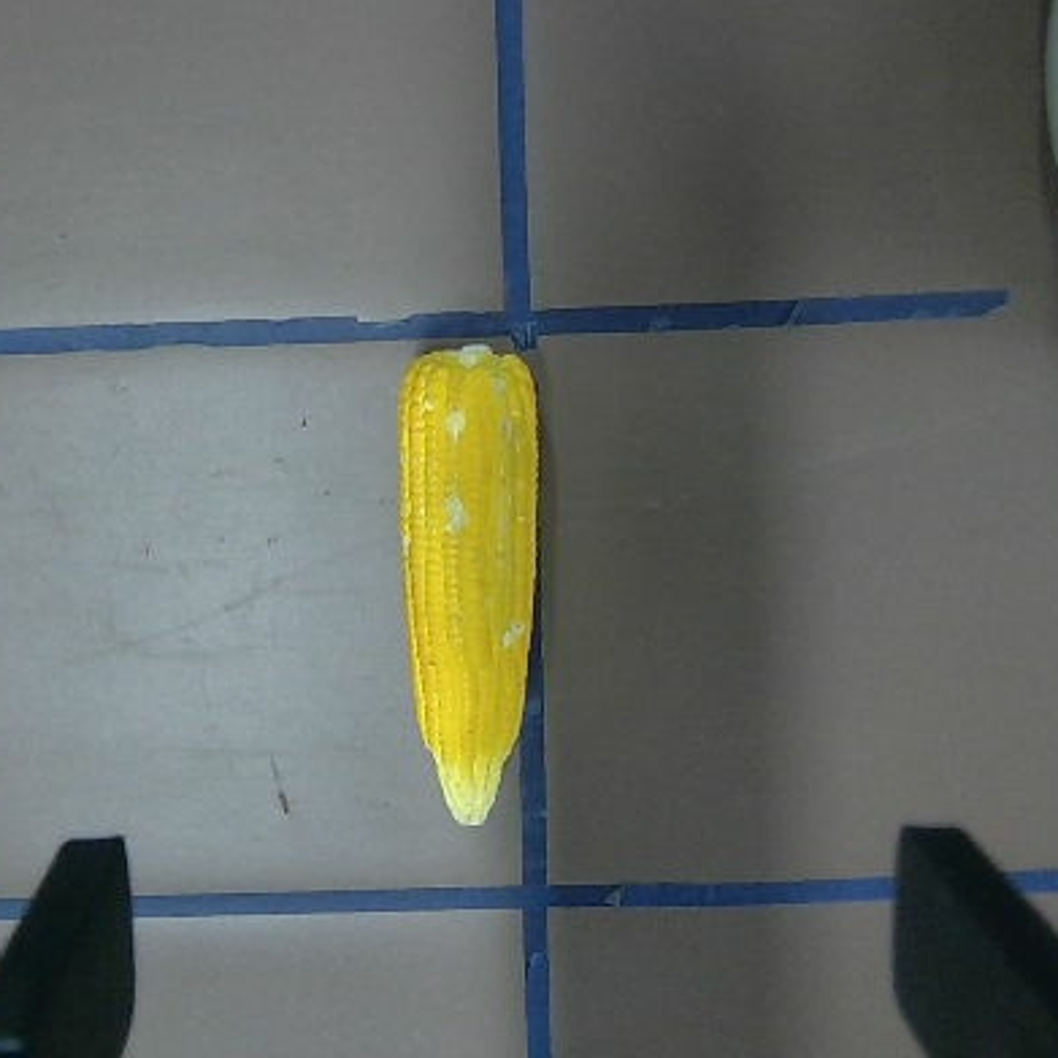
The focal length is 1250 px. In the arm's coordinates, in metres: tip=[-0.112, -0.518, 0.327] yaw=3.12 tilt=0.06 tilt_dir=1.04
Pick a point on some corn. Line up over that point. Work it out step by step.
Corn: pixel (466, 415)
Where the gripper would land: (463, 456)
Offset right in the image ≈ 0.002 m
Offset up in the image ≈ 0.014 m
Image right, in the arm's axes = (cos(yaw), sin(yaw)) = (cos(3.12), sin(3.12)) = (-1.000, 0.022)
Image up, in the arm's axes = (-sin(yaw), cos(yaw)) = (-0.022, -1.000)
Move = offset right × image right + offset up × image up = 0.002 × (-1.000, 0.022) + 0.014 × (-0.022, -1.000) = (-0.002, -0.014) m
New position = tip + move = (-0.112, -0.518) + (-0.002, -0.014) = (-0.114, -0.532) m
Distance to move = √((-0.002)² + (-0.014)²) = 0.014 m
Lined up before moving (within 0.02 m)? 0.014 < 0.02, so yes
